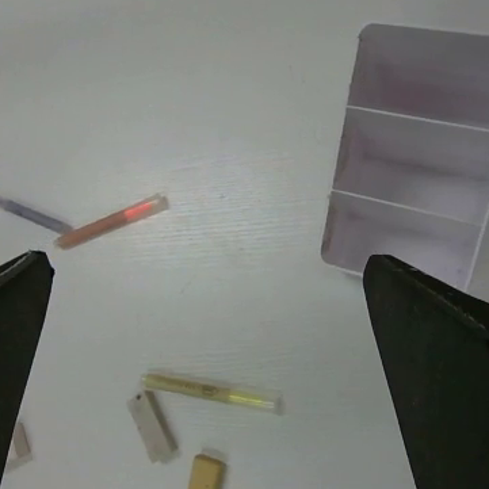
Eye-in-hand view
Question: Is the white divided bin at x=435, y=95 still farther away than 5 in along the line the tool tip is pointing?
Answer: Yes

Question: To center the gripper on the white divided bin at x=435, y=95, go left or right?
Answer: Right

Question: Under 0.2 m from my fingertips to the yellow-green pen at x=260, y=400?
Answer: No

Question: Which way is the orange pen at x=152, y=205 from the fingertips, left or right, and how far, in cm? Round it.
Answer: 5 cm to the left

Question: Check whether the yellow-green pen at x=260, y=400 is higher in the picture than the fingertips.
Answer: No

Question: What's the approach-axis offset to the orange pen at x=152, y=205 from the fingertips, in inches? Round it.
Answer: 9 in

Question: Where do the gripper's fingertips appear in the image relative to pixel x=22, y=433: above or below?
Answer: Above

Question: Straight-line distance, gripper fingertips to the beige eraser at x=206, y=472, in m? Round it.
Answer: 0.33 m

